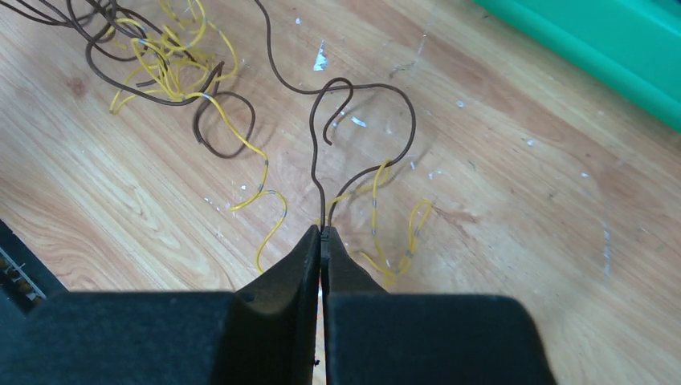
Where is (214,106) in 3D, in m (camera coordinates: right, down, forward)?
(-0.076, -0.052, 0.212)

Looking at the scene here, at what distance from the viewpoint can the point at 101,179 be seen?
231 mm

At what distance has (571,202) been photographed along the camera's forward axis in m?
0.169

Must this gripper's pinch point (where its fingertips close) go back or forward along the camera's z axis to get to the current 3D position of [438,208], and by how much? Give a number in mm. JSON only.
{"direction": "forward", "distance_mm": 34}

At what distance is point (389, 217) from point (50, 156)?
9.44 inches

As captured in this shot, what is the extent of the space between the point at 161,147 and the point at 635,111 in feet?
0.859

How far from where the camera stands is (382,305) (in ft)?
0.110

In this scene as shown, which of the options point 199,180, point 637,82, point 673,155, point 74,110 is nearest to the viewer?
point 637,82

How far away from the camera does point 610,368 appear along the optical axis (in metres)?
0.165

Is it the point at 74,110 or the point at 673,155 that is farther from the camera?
the point at 74,110

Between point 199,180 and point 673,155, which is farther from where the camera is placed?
point 199,180

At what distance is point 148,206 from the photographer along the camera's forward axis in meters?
0.223

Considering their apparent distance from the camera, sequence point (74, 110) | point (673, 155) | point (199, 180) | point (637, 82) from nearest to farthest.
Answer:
point (637, 82), point (673, 155), point (199, 180), point (74, 110)

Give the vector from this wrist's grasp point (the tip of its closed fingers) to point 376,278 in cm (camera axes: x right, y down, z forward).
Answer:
(2.7, 2.9, 4.1)

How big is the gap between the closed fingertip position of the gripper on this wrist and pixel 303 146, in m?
0.069

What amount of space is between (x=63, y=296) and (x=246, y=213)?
17.5 centimetres

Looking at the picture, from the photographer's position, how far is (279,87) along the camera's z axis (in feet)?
0.665

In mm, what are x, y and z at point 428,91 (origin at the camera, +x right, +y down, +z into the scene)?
(49, -53, 184)

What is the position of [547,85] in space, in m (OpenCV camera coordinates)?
(0.105, -0.053, 0.171)

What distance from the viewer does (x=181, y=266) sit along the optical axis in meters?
0.217

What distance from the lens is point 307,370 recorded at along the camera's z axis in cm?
8.3

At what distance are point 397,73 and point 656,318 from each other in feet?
0.566

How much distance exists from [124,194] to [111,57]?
9.3cm

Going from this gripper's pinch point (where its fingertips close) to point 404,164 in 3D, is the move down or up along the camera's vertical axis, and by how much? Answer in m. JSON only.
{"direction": "up", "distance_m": 0.033}

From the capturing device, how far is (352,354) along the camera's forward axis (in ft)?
0.100

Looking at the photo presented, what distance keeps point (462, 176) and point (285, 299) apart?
0.135 m

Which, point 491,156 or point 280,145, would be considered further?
point 280,145
